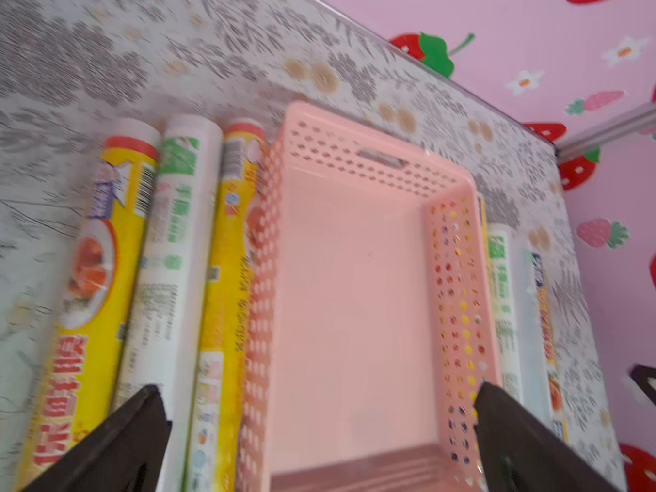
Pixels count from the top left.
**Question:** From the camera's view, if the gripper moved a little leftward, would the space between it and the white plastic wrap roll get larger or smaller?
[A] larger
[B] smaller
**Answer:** B

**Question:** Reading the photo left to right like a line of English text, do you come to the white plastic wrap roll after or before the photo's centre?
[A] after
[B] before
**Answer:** B

